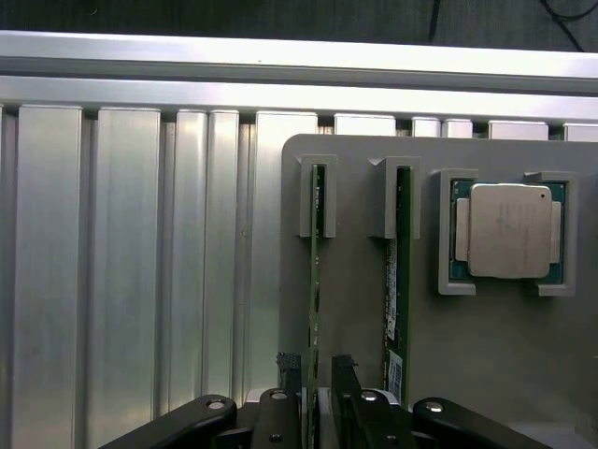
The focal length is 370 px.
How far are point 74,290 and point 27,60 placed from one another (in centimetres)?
11.8

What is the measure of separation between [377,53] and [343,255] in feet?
0.344

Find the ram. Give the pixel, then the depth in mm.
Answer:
[316,280], 162 mm

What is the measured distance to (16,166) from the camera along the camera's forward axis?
18.5 cm

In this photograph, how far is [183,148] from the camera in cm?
18.6

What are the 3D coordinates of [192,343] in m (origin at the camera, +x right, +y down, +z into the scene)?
(-0.054, 0.058, 0.186)

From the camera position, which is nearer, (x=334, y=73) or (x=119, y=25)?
(x=334, y=73)

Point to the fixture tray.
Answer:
(486, 374)

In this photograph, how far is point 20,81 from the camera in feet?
0.600

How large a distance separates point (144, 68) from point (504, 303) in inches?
8.48

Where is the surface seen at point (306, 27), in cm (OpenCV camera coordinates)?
(2.2, -56.6, 102.8)

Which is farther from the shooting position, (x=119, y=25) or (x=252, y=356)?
(x=119, y=25)

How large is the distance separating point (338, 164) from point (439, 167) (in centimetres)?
5.0

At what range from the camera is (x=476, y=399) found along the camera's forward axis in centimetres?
18.0

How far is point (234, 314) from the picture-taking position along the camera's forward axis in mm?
186

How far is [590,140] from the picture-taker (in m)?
0.188

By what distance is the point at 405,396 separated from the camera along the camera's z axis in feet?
0.496

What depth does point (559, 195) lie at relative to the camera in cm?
17.0
